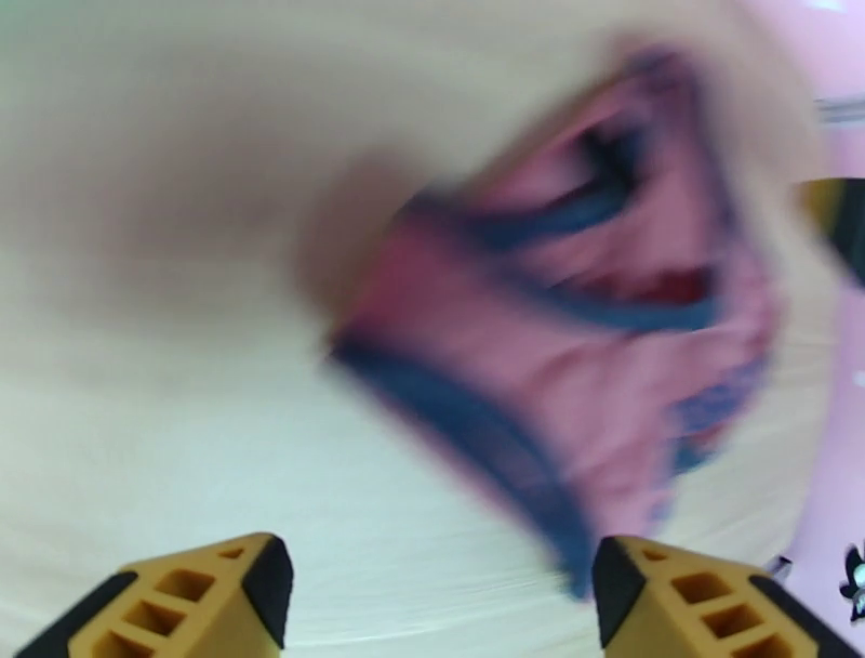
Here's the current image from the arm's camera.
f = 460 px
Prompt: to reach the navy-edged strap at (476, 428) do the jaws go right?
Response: yes

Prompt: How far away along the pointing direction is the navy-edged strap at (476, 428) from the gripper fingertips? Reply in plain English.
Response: In the gripper's forward direction, the gap from the tips to the navy-edged strap at (476, 428) measures 9.0 cm.

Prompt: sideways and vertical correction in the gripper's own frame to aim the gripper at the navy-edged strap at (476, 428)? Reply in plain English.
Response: To line the gripper up with the navy-edged strap at (476, 428) in its own frame, it should move 1.4 cm right and 3.3 cm down.

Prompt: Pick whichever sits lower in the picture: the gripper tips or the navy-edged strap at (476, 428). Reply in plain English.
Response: In the picture, the gripper tips appear lower than the navy-edged strap at (476, 428).

